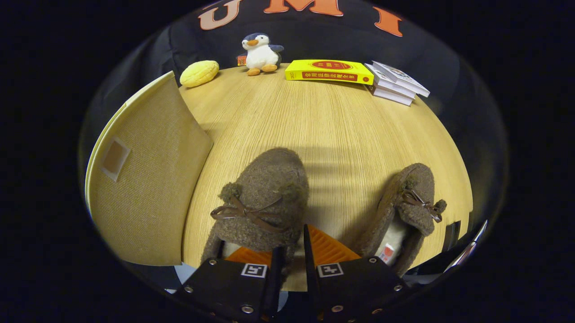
The distance from the camera to the surface at x=329, y=142 is 9.6 inches.
The real-world distance between the surface at x=240, y=137 and the surface at x=329, y=142 is approximately 6.2 inches.
The surface at x=316, y=261 sits 3.0 inches from the camera.
Of the two, the surface at x=215, y=159 and the surface at x=259, y=263, the one nearest the camera is the surface at x=259, y=263.
From the viewpoint of this photo, the surface at x=240, y=137 is 9.9 inches away.
The surface at x=298, y=61 is at a depth of 16.3 inches.
The estimated depth of the surface at x=206, y=86 from the camera is 15.8 inches.
